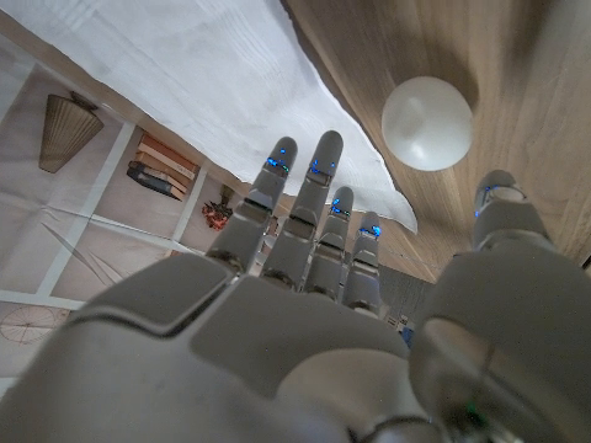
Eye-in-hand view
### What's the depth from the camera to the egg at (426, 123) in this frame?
12.9 cm

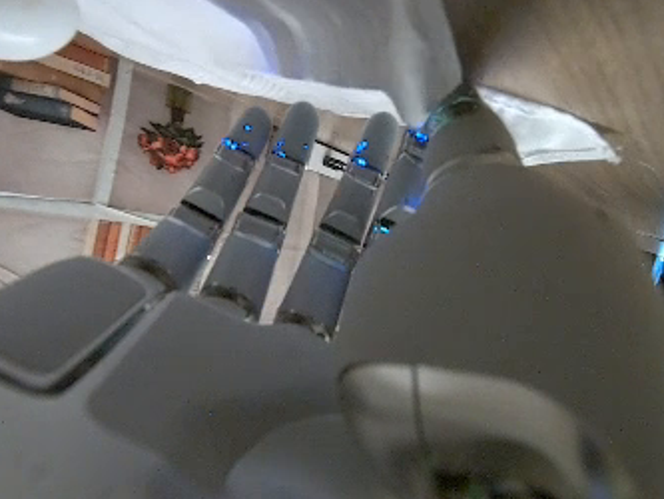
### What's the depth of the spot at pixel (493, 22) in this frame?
9.6 cm

